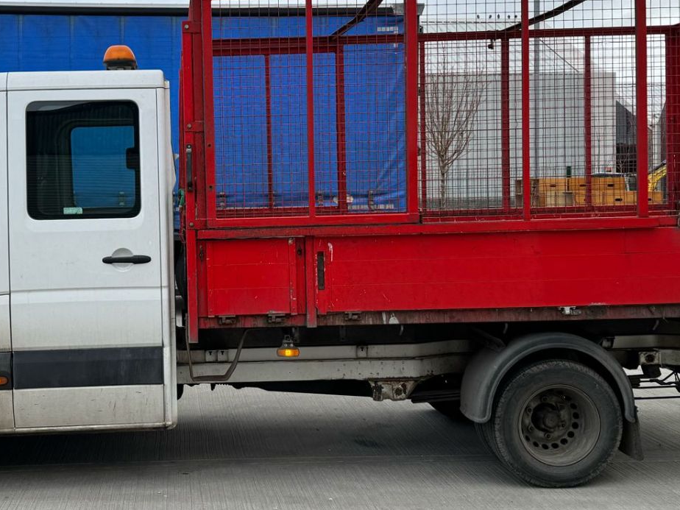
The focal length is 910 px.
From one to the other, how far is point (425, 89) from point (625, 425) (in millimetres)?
2279

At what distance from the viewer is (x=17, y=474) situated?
216 inches

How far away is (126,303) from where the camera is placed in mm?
4971

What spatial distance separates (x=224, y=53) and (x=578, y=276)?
7.79 ft

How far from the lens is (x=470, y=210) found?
5.42 metres

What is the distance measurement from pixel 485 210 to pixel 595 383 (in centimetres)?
116

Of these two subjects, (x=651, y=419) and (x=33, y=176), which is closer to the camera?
(x=33, y=176)

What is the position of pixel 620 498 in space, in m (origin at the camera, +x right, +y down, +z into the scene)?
(1.54, 1.35, 5.44)

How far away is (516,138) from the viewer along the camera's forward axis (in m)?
5.49

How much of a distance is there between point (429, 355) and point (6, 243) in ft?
8.49

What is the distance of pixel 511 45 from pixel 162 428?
304cm

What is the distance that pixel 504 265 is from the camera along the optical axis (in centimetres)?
533

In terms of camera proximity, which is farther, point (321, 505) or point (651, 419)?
point (651, 419)

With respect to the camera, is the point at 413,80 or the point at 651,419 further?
the point at 651,419

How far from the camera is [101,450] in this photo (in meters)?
6.04

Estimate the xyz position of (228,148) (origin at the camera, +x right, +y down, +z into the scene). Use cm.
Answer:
(-64, -61, 517)

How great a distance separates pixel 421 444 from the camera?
21.3ft

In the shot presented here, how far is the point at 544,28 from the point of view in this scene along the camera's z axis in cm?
565

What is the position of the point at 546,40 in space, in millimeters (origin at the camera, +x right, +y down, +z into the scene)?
(1216, -1286, 5646)

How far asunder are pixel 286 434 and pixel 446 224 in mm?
2289

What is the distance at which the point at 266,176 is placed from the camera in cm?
534
